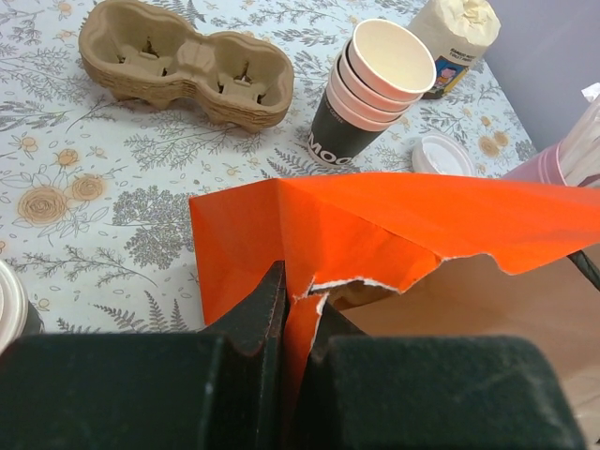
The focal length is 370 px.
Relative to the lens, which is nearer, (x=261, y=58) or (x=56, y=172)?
(x=56, y=172)

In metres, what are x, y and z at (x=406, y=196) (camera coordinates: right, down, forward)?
(0.040, -0.011, 0.128)

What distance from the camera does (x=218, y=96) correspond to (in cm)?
37.0

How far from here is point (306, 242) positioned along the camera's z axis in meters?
0.115

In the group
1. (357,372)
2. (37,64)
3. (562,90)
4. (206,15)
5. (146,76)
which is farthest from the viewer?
(562,90)

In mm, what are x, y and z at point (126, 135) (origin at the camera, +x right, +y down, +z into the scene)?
(-180, -100, 394)

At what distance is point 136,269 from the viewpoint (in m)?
0.345

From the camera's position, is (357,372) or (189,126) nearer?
(357,372)

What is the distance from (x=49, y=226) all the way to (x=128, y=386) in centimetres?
37.1

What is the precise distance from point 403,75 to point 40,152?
0.357 m

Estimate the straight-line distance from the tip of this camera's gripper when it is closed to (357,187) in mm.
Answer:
45

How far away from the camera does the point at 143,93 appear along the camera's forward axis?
14.33 inches

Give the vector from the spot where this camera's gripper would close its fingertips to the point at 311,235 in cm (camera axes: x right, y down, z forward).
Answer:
(0.7, -1.6, -3.5)

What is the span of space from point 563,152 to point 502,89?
15.71 inches

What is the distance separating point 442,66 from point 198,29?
1.118 ft

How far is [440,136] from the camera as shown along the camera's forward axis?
0.521 metres

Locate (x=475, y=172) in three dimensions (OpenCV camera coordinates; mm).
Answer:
(277, -85, 553)

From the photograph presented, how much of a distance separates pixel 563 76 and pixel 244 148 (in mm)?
563

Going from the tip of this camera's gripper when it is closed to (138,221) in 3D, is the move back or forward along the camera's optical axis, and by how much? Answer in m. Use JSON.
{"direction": "forward", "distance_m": 0.214}

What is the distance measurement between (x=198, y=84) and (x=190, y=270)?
0.187m

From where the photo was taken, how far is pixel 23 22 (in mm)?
408

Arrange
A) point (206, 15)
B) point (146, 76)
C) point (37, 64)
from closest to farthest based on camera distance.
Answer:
point (146, 76) → point (37, 64) → point (206, 15)

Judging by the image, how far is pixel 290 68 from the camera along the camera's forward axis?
1.361 ft

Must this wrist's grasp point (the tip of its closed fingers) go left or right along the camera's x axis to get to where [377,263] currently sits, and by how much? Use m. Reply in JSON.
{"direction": "right", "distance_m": 0.022}

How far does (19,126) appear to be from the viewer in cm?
36.1

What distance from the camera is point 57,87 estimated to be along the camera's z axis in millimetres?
390

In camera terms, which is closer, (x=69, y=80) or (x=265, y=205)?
(x=265, y=205)
